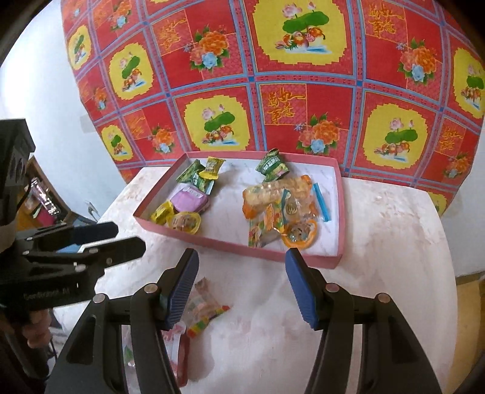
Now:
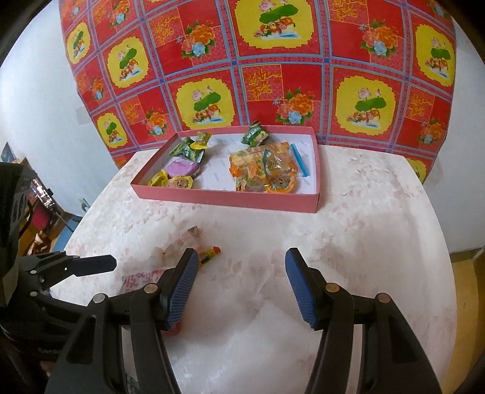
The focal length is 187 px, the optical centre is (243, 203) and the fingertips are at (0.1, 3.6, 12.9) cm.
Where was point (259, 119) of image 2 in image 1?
[277, 146]
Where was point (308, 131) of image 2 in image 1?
[331, 163]
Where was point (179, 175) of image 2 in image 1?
[186, 211]
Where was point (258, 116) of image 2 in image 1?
[277, 142]
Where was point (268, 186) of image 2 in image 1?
[285, 236]
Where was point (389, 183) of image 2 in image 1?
[412, 229]
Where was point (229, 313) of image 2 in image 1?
[235, 370]
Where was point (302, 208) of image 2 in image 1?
[321, 265]
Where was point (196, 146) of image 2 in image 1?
[206, 175]
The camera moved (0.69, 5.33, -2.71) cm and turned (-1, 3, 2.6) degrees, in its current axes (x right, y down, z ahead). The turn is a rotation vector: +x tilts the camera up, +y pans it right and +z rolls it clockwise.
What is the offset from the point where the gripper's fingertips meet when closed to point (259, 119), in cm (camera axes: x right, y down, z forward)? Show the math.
Same point in image 1: (277, 146)
Lens distortion: too large to triangulate
Depth ≈ 31.7 cm
Right of the camera ≈ 3.0 cm
Down from the camera ≈ -15.3 cm
Offset = (right, down, depth) - fingertips = (3.0, -15.3, 31.7) - (0.1, 3.6, 12.9) = (2.9, -18.9, 18.8) cm
Between the fingers? no
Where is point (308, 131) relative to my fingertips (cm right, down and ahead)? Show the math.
Same point in image 1: (331, 163)
Lens distortion: too large to triangulate
Depth ≈ 30.0 cm
Right of the camera ≈ 11.6 cm
Down from the camera ≈ -12.7 cm
Offset = (right, down, depth) - fingertips = (11.6, -12.7, 30.0) - (0.1, 3.6, 12.9) = (11.5, -16.3, 17.1) cm
Between the fingers? no
